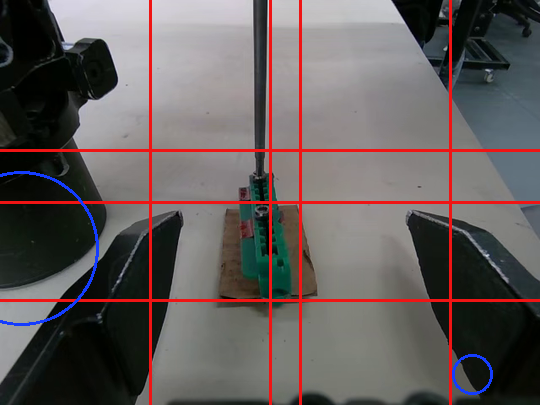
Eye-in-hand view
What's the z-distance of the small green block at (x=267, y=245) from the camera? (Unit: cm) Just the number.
9.5
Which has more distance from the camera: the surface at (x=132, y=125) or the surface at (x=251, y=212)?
surface at (x=132, y=125)
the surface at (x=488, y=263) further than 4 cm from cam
yes
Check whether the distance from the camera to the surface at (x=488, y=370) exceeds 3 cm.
yes
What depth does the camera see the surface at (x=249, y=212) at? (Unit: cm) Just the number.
10.5
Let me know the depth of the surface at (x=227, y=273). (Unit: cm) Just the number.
9.9
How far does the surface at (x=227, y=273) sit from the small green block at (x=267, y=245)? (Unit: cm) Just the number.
1.6
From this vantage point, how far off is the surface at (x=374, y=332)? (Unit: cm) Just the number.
8.7
